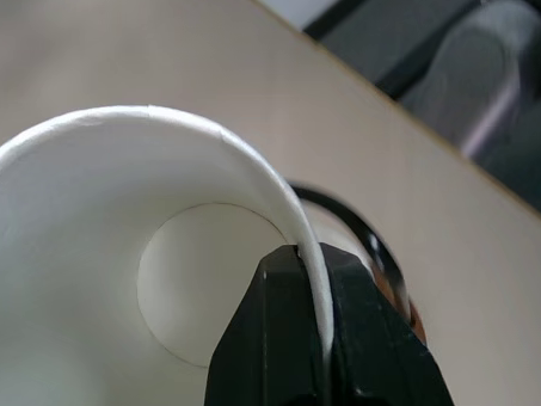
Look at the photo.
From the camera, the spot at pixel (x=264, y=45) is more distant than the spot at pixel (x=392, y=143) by 2.2 inches.
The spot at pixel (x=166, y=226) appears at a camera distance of 5.4 inches.
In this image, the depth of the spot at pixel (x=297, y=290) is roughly 2.7 inches.
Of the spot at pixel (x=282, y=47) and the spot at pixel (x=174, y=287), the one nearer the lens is the spot at pixel (x=174, y=287).
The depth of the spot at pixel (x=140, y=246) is 5.3 inches.
